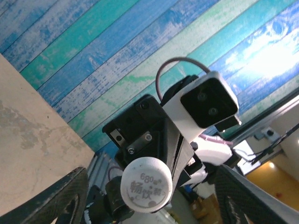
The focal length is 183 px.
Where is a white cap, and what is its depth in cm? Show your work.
Pixel: (145, 185)
Opposite edges: (144, 157), (148, 212)
Size in the image = sqrt((148 - 144)^2 + (212 - 157)^2) = 55 px
Physical size: about 3.1 cm
Distance = focal length * physical size / size in the image = 183 * 3.1 / 55 = 10.3 cm
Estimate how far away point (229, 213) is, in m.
0.083
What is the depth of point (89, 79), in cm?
66.4
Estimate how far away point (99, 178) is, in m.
0.601
